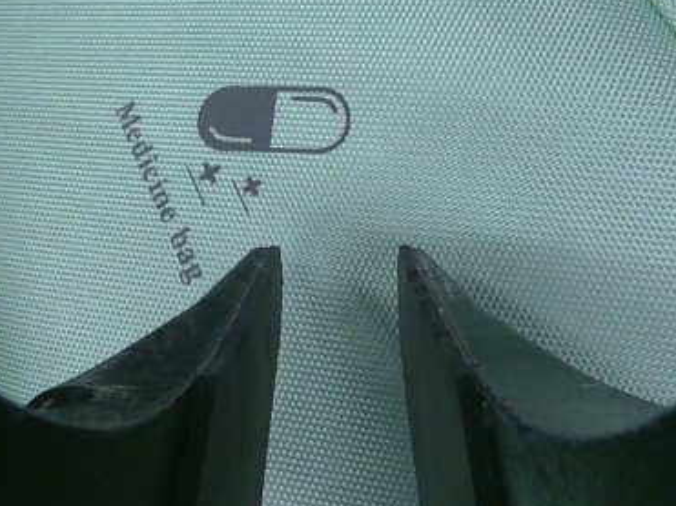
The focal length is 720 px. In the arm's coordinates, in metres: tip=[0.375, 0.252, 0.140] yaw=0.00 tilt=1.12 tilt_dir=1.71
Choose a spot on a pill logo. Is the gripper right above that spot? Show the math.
Pill logo: at (241, 119)
Going straight down, the gripper lands at: (355, 270)
Error right in the image: about -0.030 m
Error up in the image: about 0.039 m
Image right, in the arm's axes = (cos(yaw), sin(yaw)) = (cos(0.00), sin(0.00)) = (1.000, 0.000)
Image up, in the arm's axes = (-sin(yaw), cos(yaw)) = (0.000, 1.000)
Move = error right * image right + error up * image up = -0.030 * (1.000, 0.000) + 0.039 * (0.000, 1.000) = (-0.030, 0.039) m
New position = tip + move = (0.375, 0.252) + (-0.030, 0.039) = (0.345, 0.291) m
Length of the move = sqrt((-0.030)^2 + 0.039^2) = 0.049 m
Lined up (within 0.02 m)? 0.049 >= 0.02, so no
